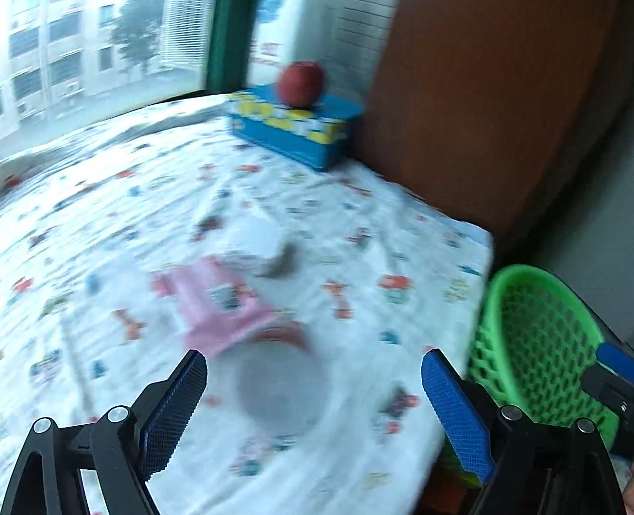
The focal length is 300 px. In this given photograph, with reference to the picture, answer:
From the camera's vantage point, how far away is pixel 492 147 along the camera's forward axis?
0.36 m

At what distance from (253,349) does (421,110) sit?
0.40 meters

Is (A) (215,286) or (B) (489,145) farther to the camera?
(B) (489,145)

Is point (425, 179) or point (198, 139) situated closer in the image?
point (425, 179)

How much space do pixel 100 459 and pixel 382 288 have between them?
0.30m

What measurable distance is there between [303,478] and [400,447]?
8.3cm

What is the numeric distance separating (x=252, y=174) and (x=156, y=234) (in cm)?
18.1

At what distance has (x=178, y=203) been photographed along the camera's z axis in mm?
367

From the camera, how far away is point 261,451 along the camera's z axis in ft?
0.62

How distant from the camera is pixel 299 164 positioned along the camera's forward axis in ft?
1.58

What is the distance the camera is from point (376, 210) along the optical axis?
0.43 metres

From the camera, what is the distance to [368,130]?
464 millimetres

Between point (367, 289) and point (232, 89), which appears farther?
point (232, 89)

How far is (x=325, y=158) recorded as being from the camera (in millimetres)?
459

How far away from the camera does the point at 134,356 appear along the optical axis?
21.9 centimetres

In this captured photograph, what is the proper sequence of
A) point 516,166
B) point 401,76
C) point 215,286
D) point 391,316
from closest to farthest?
point 215,286
point 391,316
point 516,166
point 401,76

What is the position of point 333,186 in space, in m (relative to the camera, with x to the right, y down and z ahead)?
(0.025, -0.110, 0.453)

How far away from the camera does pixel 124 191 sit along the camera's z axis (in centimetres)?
36.7

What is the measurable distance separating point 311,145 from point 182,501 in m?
0.47

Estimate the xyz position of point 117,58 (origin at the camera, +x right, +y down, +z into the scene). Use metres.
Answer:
(-0.423, -0.437, 0.428)

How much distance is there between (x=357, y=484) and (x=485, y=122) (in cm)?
45.4

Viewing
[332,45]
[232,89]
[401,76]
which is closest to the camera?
[401,76]

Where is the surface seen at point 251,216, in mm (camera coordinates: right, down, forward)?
(-83, -52, 371)
